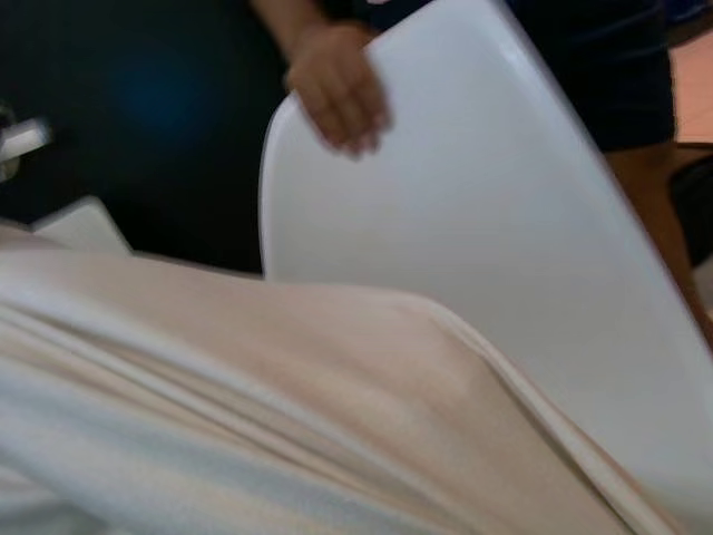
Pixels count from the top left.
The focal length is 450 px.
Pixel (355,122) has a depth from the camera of 0.430 metres.
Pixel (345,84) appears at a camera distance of 0.421 metres.
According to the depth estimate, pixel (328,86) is 0.428 metres from the camera.
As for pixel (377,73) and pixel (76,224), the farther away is pixel (76,224).
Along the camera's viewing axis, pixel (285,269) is 0.491 metres out.
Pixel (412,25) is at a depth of 0.372 metres.
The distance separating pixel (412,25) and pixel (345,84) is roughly 0.080 metres.
